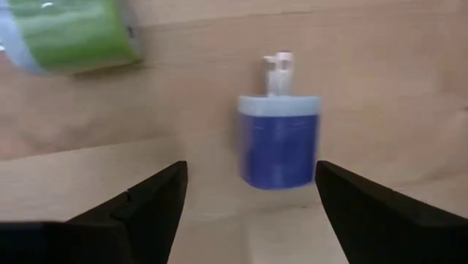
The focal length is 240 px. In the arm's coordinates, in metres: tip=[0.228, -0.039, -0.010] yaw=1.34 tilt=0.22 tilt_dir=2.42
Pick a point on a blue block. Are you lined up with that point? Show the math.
Blue block: at (279, 139)
Spot straight below the gripper: (256, 170)
Error right in the image ≈ 0.004 m
Error up in the image ≈ 0.018 m
Image right, in the arm's axes = (cos(yaw), sin(yaw)) = (cos(1.34), sin(1.34)) = (0.229, 0.973)
Image up, in the arm's axes = (-sin(yaw), cos(yaw)) = (-0.973, 0.229)
Move = error right × image right + error up × image up = 0.004 × (0.229, 0.973) + 0.018 × (-0.973, 0.229) = (-0.017, 0.008) m
New position = tip + move = (0.228, -0.039) + (-0.017, 0.008) = (0.211, -0.031) m
Distance to move = √((-0.017)² + 0.008²) = 0.019 m
Lined up (within 0.02 m)? 0.019 < 0.02, so yes
